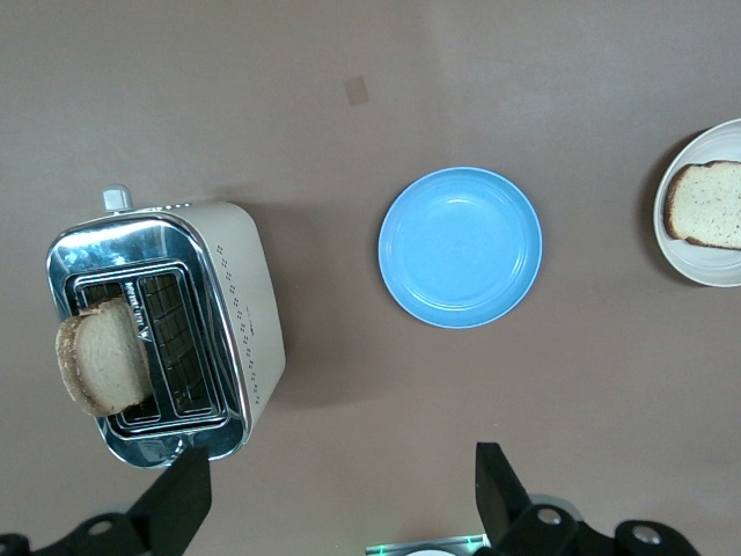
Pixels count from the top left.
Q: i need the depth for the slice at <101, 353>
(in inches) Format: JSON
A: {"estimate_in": 15.3}
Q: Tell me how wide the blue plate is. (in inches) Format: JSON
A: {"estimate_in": 7.8}
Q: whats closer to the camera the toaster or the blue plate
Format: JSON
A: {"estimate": "toaster"}
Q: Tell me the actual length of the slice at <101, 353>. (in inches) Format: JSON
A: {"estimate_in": 3.8}
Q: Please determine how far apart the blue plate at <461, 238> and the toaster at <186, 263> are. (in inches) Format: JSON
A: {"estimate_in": 12.6}
